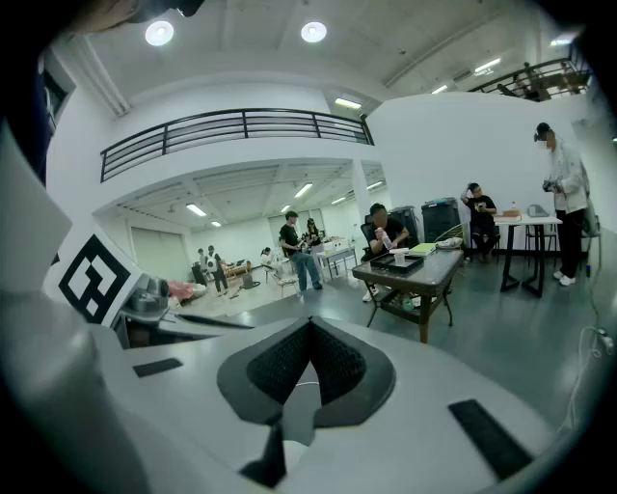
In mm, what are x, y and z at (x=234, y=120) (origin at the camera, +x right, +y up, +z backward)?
(-1425, 2409, -2081)

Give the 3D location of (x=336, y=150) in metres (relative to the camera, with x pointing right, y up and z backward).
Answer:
(0.573, 2.014, -2.698)

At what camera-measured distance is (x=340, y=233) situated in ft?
20.529

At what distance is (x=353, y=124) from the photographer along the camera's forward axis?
10.406ft

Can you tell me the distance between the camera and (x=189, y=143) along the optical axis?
1836 mm

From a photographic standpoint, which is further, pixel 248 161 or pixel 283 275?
pixel 283 275

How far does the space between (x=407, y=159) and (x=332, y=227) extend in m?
3.864

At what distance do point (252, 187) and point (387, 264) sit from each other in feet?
12.907

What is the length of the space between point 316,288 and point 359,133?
402.3 cm

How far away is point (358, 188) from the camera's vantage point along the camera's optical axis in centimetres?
306.0

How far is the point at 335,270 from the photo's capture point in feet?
9.760

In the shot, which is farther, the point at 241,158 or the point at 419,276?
the point at 241,158

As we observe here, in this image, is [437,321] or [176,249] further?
[176,249]

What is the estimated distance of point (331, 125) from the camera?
2.905m

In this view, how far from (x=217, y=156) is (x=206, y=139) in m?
0.629

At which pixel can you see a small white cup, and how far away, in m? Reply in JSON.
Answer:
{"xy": [400, 257], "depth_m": 0.831}

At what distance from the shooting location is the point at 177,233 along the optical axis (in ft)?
16.176

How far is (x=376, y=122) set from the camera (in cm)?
289.2
